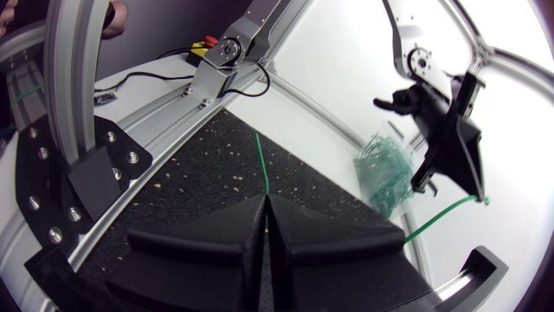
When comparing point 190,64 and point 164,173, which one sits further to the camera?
point 190,64

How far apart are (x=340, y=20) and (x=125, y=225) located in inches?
30.81

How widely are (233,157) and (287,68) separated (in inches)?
20.52

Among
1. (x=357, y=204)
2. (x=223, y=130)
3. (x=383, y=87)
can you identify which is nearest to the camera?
(x=223, y=130)

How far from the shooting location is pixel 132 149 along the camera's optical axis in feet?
0.579

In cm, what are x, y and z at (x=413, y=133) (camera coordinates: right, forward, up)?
(63.9, 70.2, 5.8)

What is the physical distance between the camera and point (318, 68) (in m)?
0.680

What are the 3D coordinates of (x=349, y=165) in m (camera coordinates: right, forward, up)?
(0.254, 0.588, -0.060)

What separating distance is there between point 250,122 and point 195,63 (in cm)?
24.8

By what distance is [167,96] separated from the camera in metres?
0.284

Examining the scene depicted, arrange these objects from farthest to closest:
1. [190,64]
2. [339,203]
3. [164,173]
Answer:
[190,64]
[339,203]
[164,173]

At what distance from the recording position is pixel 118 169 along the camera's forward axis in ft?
0.492

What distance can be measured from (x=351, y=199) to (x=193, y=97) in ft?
1.302

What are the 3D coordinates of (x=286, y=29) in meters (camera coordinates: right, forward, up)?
(0.058, 0.589, 0.397)

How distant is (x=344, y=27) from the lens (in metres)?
0.576

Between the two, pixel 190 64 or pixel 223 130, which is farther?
pixel 190 64

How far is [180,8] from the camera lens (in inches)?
44.87

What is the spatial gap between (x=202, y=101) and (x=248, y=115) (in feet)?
0.477

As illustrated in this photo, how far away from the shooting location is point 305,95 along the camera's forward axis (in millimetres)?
729

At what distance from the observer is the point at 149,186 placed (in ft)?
0.631

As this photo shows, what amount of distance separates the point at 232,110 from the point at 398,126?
693 mm

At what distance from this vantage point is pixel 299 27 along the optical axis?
24.16 inches

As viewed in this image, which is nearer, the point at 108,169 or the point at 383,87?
the point at 108,169
